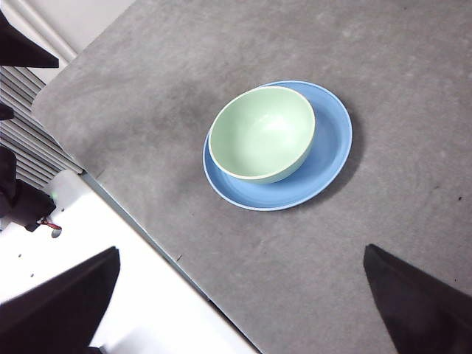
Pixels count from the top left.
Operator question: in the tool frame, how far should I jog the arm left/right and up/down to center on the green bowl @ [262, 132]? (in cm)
2.9 centimetres to the right; 3.8 centimetres down

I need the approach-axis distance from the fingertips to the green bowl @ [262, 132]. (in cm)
34.6 centimetres

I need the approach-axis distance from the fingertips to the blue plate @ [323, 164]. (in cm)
28.8 centimetres

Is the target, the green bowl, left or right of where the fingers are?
right

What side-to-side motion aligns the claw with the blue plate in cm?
10.1 centimetres to the right

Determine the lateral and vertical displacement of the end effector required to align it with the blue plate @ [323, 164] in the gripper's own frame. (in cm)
10.1 centimetres to the right; 6.4 centimetres down

